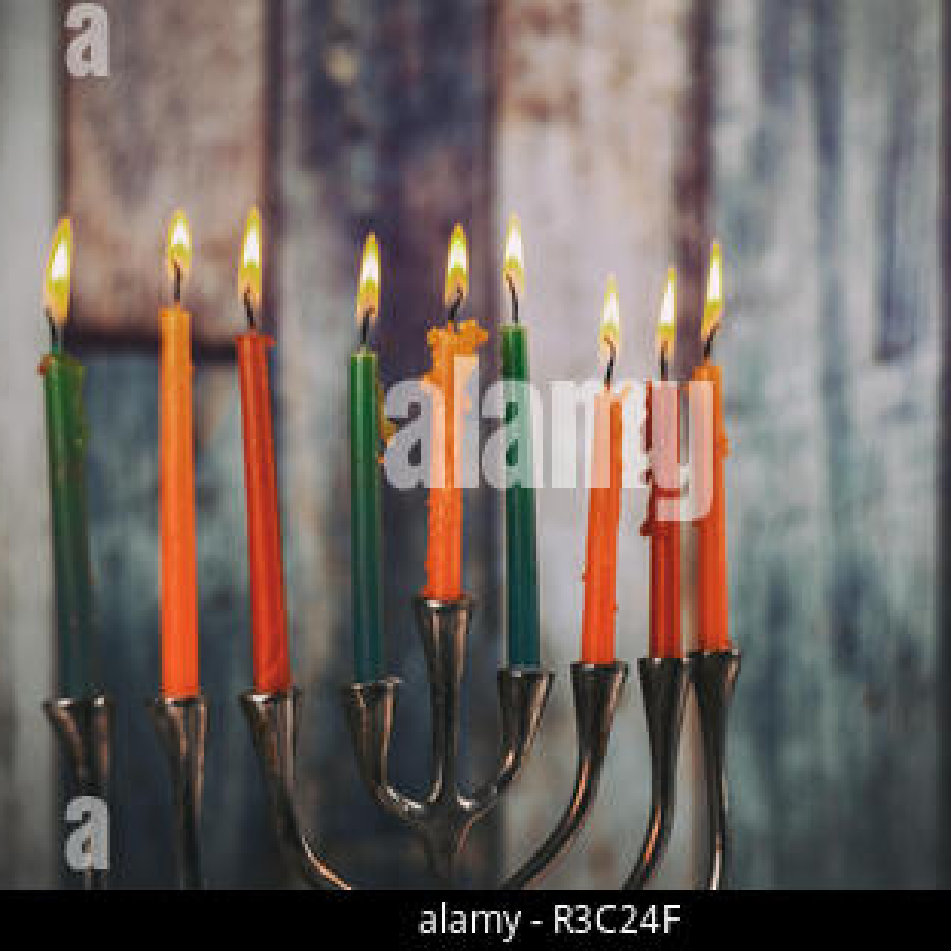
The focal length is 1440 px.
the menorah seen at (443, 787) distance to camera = 0.365m
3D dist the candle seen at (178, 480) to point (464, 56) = 0.188m
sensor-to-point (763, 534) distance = 0.458m
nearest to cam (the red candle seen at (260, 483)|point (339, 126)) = The red candle seen at (260, 483)
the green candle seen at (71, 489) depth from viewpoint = 0.316m
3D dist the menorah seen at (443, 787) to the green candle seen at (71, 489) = 0.120m
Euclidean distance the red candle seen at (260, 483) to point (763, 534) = 0.187m
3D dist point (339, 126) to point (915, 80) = 0.182m
